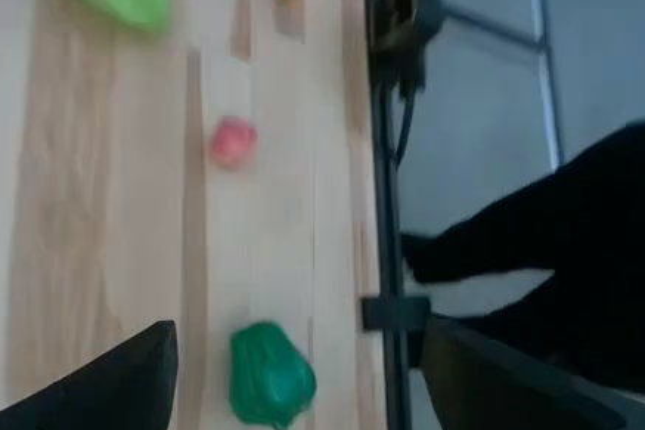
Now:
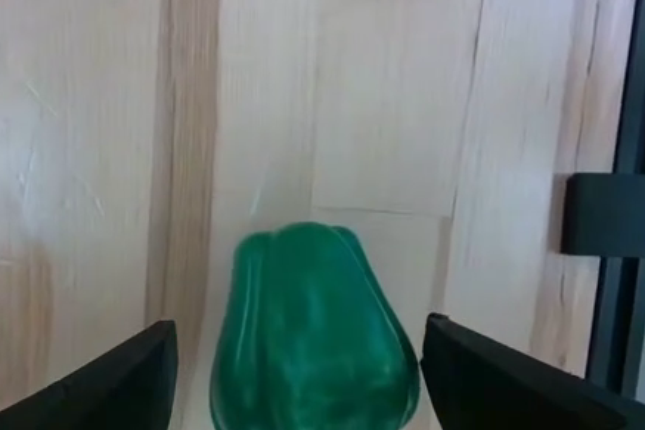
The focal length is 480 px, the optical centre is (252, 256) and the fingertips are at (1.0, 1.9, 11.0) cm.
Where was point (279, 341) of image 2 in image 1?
[260, 369]
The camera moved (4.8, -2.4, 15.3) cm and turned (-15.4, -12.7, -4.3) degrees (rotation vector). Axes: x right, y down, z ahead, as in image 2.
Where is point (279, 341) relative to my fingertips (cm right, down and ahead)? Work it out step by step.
Same point in image 1: (260, 369)
Lens distortion: small
With the camera's turn undone = (260, 369) rotated by (15.4, 12.7, 4.3) degrees = (364, 243)
Disparity in y = 243 - 341 = -98 px
Pixels from centre = 243 - 256 = -13 px
Depth = (focal length × move down - pixels from centre × move ahead) / disparity = (480 × (-2.4) - (-13) × 15.3) / (-98) = (-1152 - (-198.9)) / (-98) = -953.1 / (-98) = 9.7 cm
Right of the camera = (x - centre x) × depth / focal length = (279 - 252) × 9.7 / 480 = 0.5 cm
Down from the camera = (y - centre y) × depth / focal length = (341 - 256) × 9.7 / 480 = 1.7 cm
Offset = (right, down, depth) - fingertips = (0.5, 1.7, 9.7) - (1.0, 1.9, 11.0) = (-0.5, -0.2, -1.3) cm
Is that point where the fingertips would close? yes
